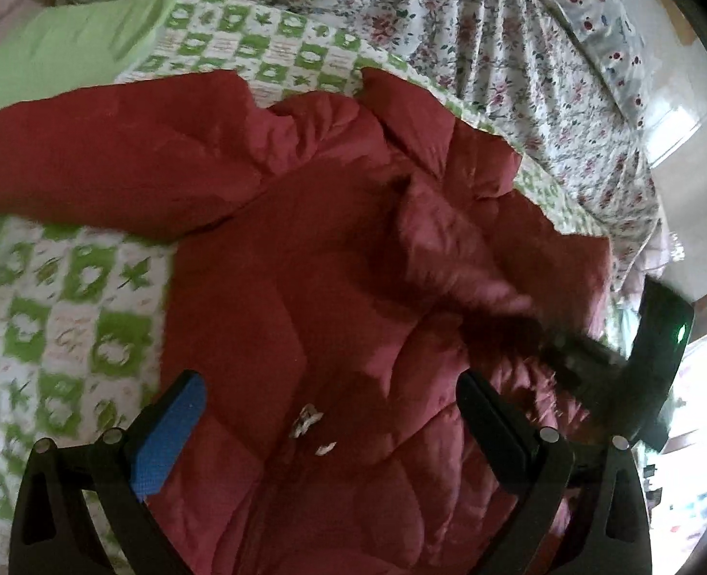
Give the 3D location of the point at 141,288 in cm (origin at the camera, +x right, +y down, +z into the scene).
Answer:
(-14.2, 0.1, 16.4)

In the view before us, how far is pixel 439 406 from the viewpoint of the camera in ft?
0.645

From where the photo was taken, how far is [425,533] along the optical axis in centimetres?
14.6

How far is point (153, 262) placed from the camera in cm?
17.3

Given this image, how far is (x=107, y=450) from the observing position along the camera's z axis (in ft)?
0.163

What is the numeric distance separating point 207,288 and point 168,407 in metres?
0.104

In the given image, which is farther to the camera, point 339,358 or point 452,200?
point 452,200

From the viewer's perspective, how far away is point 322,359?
181mm

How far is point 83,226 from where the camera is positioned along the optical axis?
14.7 cm

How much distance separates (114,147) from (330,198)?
0.181 metres

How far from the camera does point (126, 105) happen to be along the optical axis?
163mm

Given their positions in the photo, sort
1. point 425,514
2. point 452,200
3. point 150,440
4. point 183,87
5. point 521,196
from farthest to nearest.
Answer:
point 521,196, point 452,200, point 183,87, point 425,514, point 150,440

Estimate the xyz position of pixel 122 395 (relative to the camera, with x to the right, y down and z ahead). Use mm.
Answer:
(-143, 69, 137)

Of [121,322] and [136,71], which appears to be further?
[136,71]

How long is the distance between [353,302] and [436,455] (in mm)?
119

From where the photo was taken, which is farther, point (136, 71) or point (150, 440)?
point (136, 71)

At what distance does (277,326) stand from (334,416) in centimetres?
6.6

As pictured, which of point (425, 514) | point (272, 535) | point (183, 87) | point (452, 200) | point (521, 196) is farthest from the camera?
point (521, 196)

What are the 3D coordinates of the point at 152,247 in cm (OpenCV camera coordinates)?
(-14.1, -2.8, 17.5)

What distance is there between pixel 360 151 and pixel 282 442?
0.813 ft

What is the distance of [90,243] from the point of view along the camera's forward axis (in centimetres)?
14.9

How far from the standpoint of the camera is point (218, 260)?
6.88 inches

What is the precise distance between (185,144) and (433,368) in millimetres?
251
